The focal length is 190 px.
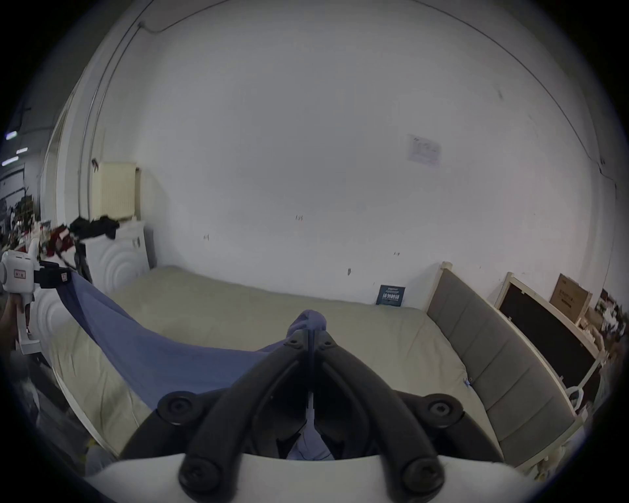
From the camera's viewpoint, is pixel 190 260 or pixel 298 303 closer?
pixel 298 303

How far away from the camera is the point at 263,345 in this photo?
698 mm

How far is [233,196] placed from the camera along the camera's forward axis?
1.041 metres

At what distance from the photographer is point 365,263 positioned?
1.090m

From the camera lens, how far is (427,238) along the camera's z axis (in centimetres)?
100.8

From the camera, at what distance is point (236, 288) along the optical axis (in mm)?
1097

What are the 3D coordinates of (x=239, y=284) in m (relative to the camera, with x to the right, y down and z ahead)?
(-0.504, 0.219, 1.179)

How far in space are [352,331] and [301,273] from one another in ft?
1.553

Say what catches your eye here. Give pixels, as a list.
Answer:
- grey padded headboard (493,367)

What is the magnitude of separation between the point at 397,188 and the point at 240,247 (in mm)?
1011

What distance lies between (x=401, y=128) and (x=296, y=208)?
2.553ft

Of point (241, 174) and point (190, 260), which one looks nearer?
point (241, 174)

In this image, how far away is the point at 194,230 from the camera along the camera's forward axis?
113.1 centimetres

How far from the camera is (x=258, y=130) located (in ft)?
2.986

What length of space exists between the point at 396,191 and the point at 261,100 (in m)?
0.969

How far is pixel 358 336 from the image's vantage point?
2.669 ft

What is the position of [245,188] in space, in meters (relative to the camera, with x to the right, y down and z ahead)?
(-0.411, -0.380, 1.021)
